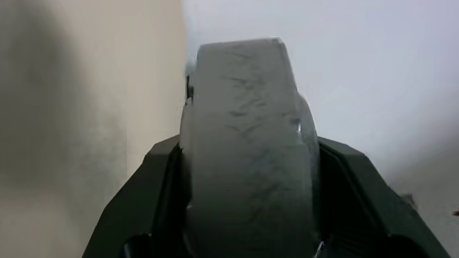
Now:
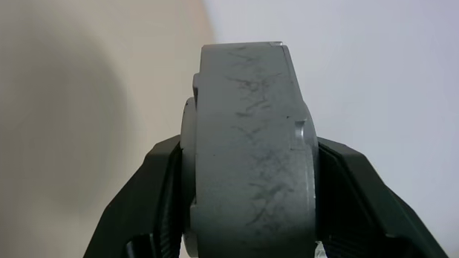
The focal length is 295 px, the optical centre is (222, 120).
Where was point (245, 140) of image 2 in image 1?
moved
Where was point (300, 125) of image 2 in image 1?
moved
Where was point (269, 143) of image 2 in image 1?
moved
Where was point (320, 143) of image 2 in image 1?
on the gripper
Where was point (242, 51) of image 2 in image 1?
moved
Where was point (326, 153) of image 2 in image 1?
on the gripper
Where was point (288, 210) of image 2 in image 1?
moved
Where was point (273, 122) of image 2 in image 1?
moved
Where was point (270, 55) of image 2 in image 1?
moved
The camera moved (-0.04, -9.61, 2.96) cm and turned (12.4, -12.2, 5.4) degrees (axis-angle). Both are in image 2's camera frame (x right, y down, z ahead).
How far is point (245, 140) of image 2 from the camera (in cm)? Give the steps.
In image 1: it moved, so can't triangulate
Estimated depth ≈ 7.3 cm
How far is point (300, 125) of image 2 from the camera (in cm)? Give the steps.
In image 1: it moved, so can't triangulate
Estimated depth ≈ 7.4 cm
